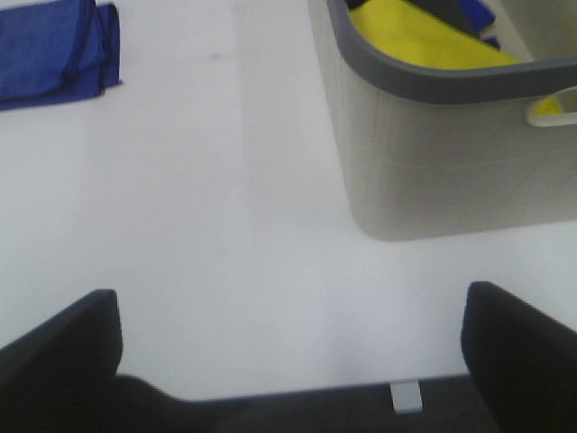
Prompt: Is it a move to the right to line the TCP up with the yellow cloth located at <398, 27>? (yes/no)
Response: yes

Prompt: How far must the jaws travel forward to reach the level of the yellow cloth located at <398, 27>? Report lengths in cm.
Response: 34.3

